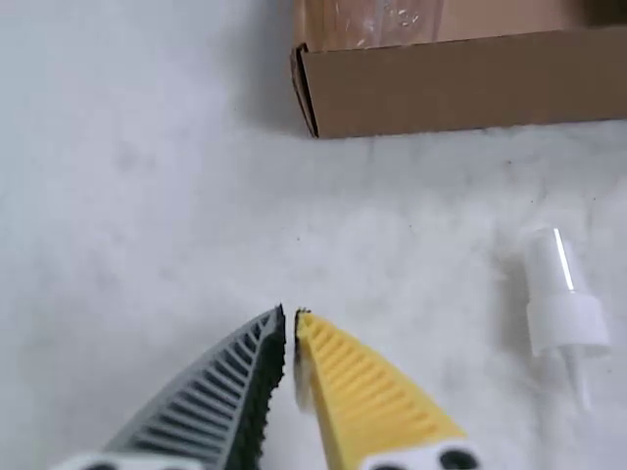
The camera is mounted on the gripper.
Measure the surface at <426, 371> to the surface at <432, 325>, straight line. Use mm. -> 16
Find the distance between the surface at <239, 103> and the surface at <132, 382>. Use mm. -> 132
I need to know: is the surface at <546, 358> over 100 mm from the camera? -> yes
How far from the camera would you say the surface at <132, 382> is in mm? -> 164
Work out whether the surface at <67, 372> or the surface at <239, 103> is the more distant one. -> surface at <239, 103>
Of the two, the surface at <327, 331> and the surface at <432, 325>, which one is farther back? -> surface at <432, 325>
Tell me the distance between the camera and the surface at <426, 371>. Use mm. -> 153
